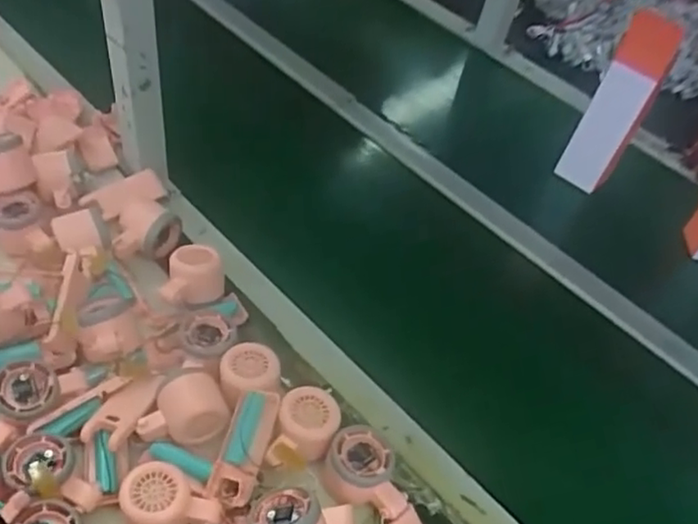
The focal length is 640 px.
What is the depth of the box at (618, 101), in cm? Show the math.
Opposite edges: (664, 16), (575, 188)
True span ≈ 26.0 cm
Span in the image = √((664 - 575)² + (188 - 16)²) = 194 px
Distance = focal length × true span / span in the image = 640 × 26.0 / 194 = 85.8 cm
